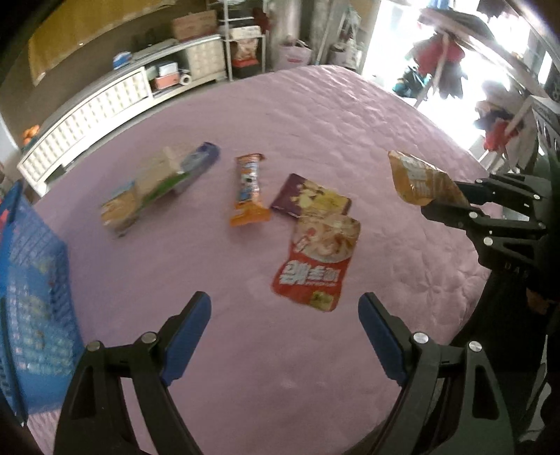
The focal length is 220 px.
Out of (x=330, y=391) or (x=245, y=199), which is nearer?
(x=330, y=391)

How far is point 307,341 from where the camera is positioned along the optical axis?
0.157 meters

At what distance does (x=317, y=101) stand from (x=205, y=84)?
4.483 feet

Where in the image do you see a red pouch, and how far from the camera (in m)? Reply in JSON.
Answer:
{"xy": [319, 259], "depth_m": 0.190}

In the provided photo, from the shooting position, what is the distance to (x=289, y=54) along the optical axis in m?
1.161

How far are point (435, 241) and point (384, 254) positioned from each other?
0.079m

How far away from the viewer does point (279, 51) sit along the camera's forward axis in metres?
1.158

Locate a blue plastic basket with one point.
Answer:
(35, 301)

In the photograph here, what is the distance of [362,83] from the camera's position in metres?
0.400

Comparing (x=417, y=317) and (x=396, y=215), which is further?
(x=396, y=215)

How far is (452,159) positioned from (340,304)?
0.357 meters

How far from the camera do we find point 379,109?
1.108ft

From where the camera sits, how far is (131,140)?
278 millimetres

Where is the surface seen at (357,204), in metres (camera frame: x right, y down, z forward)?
(0.081, -0.033, 0.223)

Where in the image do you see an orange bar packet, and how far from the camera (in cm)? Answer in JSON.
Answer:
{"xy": [249, 189], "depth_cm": 19.3}

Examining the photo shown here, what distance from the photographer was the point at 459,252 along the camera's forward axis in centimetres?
19.8

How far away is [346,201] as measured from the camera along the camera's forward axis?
22.2 cm

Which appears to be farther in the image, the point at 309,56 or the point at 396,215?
the point at 309,56

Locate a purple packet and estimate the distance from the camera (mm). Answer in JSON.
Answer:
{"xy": [308, 196], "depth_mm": 220}

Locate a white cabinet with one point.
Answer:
[91, 119]

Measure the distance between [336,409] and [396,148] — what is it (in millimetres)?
341

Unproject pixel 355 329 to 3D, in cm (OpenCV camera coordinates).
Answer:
(6.1, 8.0, 16.2)
